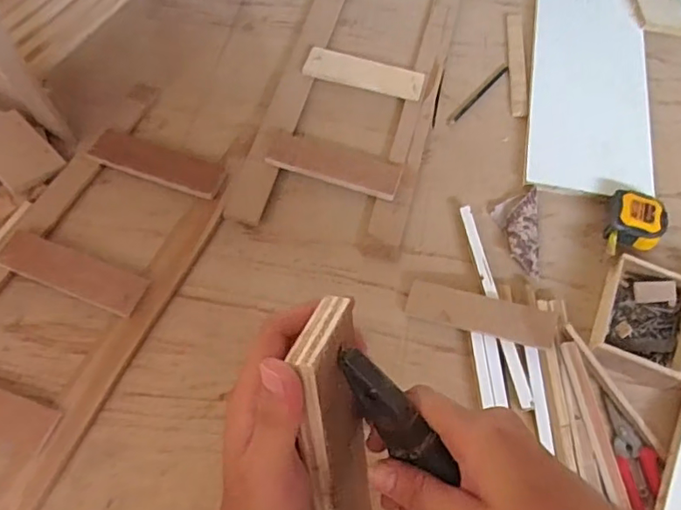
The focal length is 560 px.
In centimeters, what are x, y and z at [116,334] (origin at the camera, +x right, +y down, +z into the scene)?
(-28.2, 10.1, 72.9)

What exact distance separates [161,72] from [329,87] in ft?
0.97

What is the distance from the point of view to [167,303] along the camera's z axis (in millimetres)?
757

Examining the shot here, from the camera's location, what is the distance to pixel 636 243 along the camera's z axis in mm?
771

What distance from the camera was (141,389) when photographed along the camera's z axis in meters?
0.71

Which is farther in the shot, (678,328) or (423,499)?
(678,328)

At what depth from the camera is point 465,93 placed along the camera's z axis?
0.92 metres

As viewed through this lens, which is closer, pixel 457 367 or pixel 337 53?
pixel 457 367

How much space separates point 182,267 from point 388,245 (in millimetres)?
284

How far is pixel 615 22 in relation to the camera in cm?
98.3

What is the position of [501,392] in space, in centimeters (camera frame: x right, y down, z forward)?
(19.8, 16.9, 67.9)

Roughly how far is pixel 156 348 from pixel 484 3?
2.703 ft

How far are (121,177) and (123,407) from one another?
340 mm

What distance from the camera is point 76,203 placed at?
32.71 inches

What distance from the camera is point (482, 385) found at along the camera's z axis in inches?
27.07

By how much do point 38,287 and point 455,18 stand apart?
804mm

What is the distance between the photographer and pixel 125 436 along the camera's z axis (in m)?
0.69

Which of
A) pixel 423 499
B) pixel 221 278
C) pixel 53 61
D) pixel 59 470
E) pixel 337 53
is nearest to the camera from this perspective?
pixel 423 499

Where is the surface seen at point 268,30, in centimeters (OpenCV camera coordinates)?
(-12.7, -40.4, 101.7)

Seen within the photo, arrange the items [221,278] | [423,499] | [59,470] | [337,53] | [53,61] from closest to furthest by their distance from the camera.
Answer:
[423,499] < [59,470] < [221,278] < [53,61] < [337,53]

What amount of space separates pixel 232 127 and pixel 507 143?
0.44 metres

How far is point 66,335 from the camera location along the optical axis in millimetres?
753

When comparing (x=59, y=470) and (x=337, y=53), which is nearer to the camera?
(x=59, y=470)
